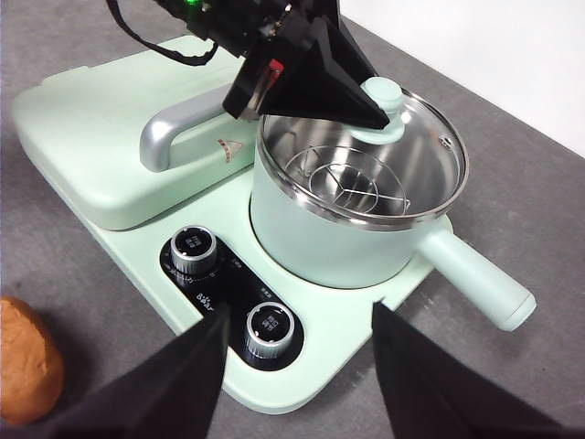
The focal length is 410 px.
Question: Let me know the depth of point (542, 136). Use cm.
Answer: 60.2 centimeters

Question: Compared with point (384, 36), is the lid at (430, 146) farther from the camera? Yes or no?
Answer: no

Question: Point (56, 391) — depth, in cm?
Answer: 27.9 centimeters

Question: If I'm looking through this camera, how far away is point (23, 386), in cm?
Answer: 25.8 centimeters

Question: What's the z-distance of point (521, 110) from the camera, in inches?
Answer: 24.4 inches

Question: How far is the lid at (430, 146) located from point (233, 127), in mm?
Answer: 169 millimeters

